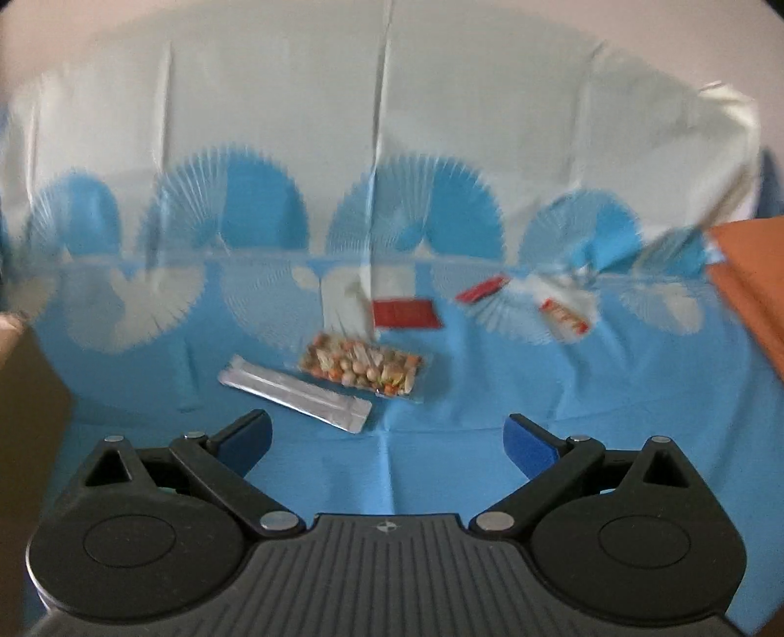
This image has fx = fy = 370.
Taking its longest dimension, the flat red packet measures about 8.1cm.
A straight line from the flat red packet seen at <405, 313> to the long silver sachet seen at <294, 393> would be 17.8cm long.
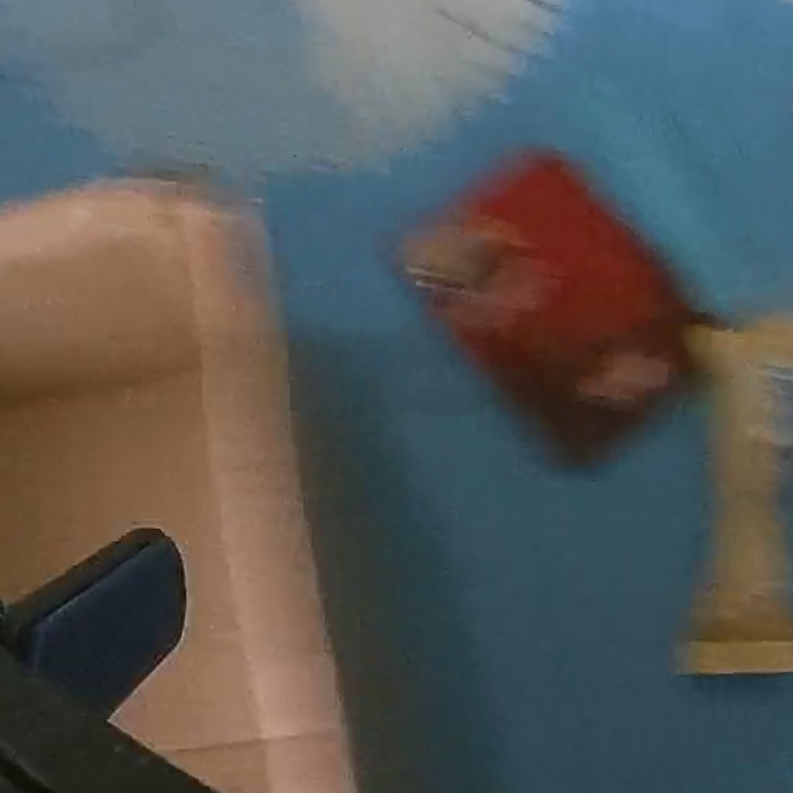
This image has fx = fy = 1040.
A straight line from the yellow stick packet seen at <750, 490> to the red packet seen at <555, 301> would be 9.7cm long.
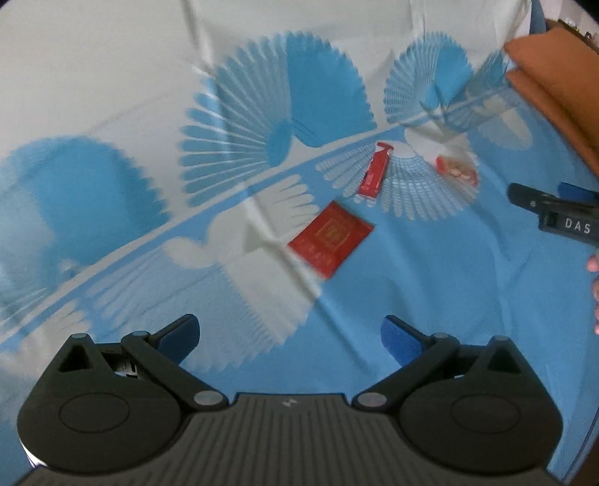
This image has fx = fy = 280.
A straight line from the flat red packet seen at <331, 234> to the thin red stick packet seen at <376, 169> would be 11.5cm long.
